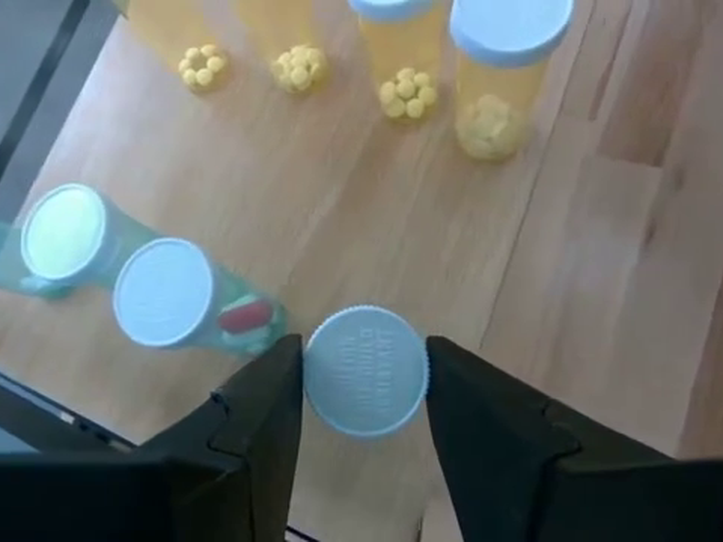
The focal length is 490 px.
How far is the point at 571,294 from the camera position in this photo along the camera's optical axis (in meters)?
0.296

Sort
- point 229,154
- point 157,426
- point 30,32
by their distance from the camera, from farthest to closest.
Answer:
point 30,32
point 229,154
point 157,426

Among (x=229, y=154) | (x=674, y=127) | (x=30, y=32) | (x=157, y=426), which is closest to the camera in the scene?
(x=157, y=426)

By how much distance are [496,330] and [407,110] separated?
0.548 feet

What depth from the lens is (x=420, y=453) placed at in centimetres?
15.2

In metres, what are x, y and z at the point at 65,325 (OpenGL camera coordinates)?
(-0.116, -0.022, -0.183)

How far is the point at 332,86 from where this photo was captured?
188 mm

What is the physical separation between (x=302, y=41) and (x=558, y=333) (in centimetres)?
21.6

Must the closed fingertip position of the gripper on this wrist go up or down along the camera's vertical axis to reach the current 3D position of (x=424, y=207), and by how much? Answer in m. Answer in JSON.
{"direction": "up", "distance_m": 0.042}

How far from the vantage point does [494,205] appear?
0.546ft

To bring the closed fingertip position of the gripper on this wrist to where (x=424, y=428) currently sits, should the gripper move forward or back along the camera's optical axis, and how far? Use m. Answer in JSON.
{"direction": "forward", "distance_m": 0.043}

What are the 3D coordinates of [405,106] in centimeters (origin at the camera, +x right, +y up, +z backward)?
(1.5, 5.8, -17.4)

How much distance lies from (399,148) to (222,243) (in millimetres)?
74

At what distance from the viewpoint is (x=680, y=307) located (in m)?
0.285

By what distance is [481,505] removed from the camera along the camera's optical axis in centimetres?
8.0

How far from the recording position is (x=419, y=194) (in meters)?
0.172

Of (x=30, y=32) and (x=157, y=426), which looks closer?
(x=157, y=426)

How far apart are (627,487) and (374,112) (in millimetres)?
157

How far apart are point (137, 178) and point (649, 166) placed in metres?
0.289

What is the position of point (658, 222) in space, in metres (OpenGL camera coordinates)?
(0.174, 0.029, -0.298)

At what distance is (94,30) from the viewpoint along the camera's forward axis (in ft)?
4.953

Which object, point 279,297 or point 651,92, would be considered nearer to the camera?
point 279,297

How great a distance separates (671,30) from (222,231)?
320 mm

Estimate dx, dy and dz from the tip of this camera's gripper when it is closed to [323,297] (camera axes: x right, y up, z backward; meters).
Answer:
(-0.016, 0.011, -0.058)

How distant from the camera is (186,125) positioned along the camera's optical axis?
19.5 cm

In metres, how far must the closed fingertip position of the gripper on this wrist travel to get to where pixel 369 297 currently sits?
0.057
